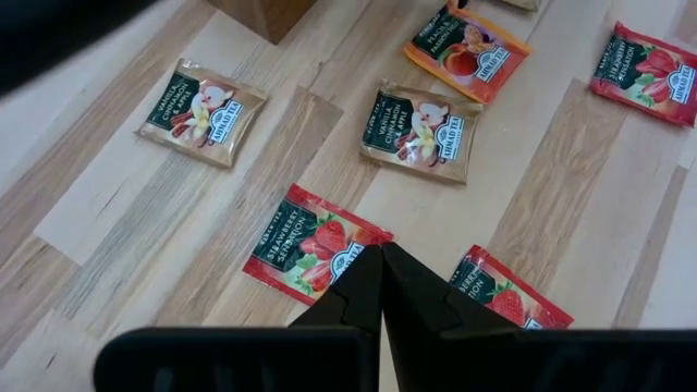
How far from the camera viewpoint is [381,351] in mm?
218

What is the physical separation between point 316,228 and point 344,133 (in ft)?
0.232

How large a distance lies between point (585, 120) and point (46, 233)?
384mm

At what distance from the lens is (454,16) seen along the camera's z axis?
0.271m

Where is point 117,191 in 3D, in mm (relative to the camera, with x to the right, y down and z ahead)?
(-160, -6, 240)

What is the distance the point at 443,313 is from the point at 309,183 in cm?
18.7

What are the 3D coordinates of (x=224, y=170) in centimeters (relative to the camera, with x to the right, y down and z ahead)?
(-8.7, -2.0, 24.4)

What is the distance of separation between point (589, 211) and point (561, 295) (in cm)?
6.2

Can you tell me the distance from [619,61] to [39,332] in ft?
1.445

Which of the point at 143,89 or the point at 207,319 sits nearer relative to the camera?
the point at 207,319

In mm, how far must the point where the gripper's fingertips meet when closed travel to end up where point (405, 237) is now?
128

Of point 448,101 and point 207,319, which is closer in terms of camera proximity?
point 207,319

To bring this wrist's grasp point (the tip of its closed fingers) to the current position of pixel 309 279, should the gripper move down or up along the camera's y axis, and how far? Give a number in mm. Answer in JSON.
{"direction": "down", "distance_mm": 31}

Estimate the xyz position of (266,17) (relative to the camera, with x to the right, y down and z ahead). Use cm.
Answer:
(-5.8, -12.5, 24.1)

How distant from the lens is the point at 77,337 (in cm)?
21.8

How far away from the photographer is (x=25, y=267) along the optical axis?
228mm

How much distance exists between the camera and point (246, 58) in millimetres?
265

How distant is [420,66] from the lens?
0.863 ft

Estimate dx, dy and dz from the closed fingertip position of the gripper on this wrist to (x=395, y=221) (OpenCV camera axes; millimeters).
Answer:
(20, -5, 127)

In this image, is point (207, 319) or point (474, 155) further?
point (474, 155)

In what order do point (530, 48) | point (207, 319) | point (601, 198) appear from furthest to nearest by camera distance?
point (530, 48), point (601, 198), point (207, 319)

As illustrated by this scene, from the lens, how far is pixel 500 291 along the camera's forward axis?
22.3 centimetres

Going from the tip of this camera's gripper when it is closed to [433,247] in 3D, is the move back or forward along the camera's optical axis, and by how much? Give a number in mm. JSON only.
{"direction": "forward", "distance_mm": 123}

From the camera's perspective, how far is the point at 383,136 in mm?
247

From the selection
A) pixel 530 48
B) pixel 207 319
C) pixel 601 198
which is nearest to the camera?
pixel 207 319

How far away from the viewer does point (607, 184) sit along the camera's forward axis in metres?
0.244

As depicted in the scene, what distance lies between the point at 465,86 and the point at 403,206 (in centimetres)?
10.2
